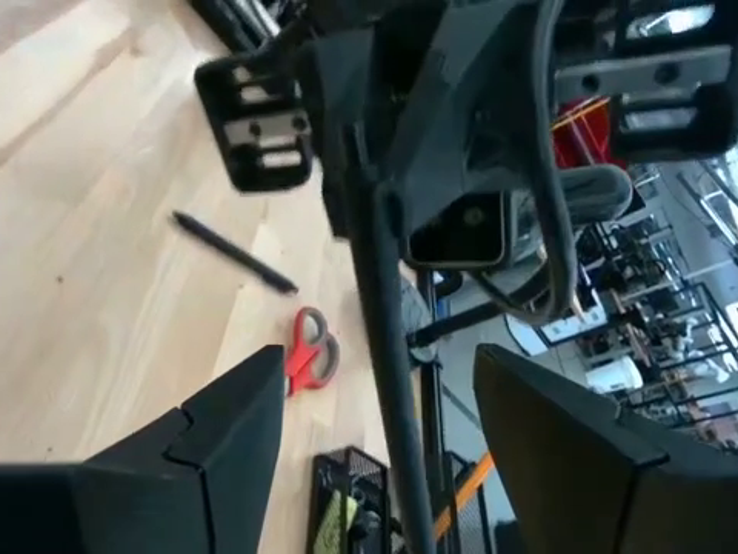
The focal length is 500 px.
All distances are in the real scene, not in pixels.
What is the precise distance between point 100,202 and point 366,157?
28.1 centimetres

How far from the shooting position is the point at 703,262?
4770 millimetres

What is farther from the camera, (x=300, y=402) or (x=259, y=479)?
(x=300, y=402)

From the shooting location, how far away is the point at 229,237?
1.432ft

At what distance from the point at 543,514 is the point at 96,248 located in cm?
31.8

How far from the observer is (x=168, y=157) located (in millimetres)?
410

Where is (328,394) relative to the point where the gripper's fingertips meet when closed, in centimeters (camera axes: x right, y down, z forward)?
(-4.1, 9.2, 35.8)

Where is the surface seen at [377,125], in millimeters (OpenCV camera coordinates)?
(2, -43, 142)

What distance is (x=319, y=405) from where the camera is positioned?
1.475 ft

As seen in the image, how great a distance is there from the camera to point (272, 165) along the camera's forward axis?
0.22 metres

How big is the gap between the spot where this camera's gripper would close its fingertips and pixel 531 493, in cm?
3.9

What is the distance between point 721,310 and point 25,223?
5.58 metres

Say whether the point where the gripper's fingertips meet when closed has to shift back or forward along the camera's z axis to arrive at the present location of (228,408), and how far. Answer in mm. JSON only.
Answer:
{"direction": "back", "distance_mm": 38}

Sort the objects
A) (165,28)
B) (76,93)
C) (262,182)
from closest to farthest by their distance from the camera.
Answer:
(262,182) < (76,93) < (165,28)

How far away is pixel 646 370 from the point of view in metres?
4.98

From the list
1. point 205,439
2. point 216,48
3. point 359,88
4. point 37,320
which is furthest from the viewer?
point 216,48

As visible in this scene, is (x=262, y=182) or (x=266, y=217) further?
(x=266, y=217)

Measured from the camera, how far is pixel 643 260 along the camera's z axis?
4.60 metres

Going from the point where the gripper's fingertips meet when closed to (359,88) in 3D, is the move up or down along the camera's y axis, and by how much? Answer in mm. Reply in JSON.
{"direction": "up", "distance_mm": 72}

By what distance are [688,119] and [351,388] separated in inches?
15.49

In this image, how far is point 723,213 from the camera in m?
4.71

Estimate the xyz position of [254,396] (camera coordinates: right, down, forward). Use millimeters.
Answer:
(-18, 19, 77)

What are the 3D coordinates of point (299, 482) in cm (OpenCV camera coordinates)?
(-5.6, 16.2, 38.7)

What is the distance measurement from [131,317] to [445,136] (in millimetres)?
265

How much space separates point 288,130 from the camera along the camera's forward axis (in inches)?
7.77

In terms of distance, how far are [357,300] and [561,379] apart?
506 mm
